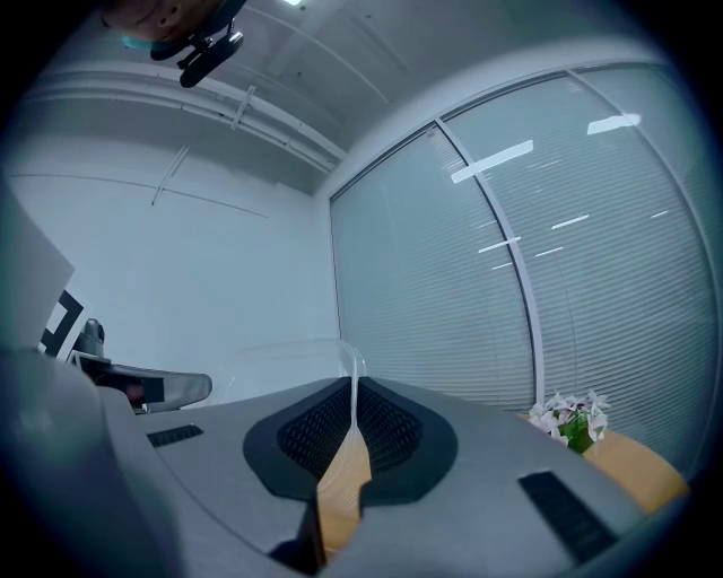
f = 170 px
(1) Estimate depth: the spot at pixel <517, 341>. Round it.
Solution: 50 centimeters
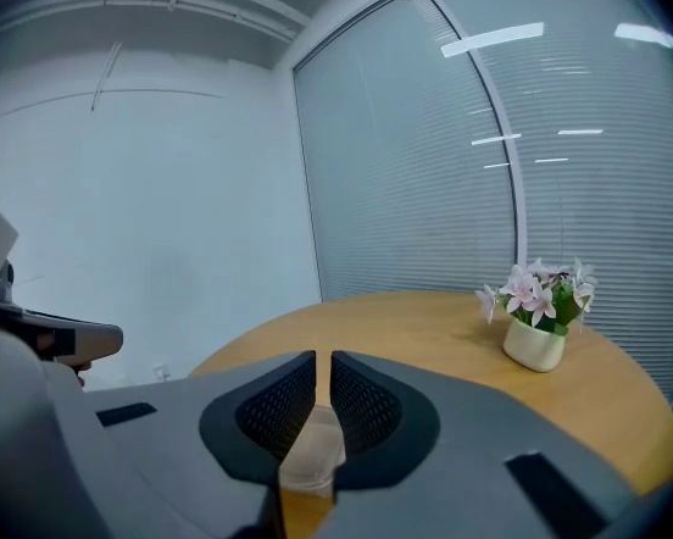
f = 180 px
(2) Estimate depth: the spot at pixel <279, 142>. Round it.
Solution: 110 centimeters
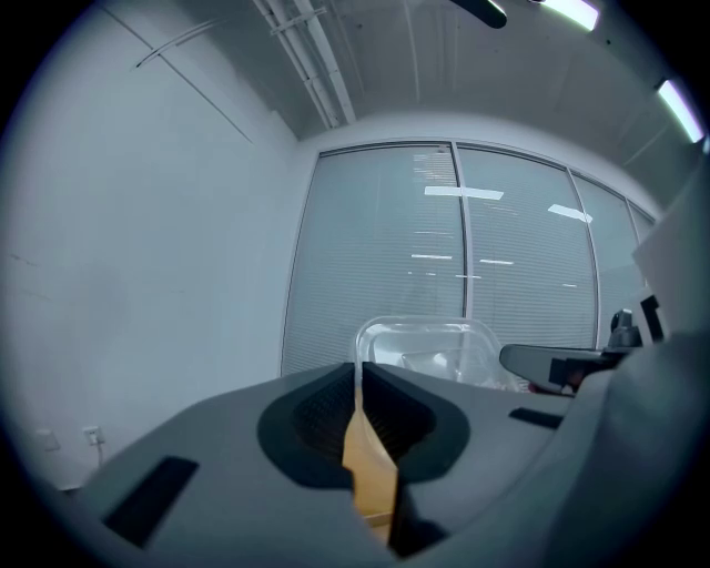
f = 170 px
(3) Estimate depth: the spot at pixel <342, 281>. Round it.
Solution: 92 centimeters
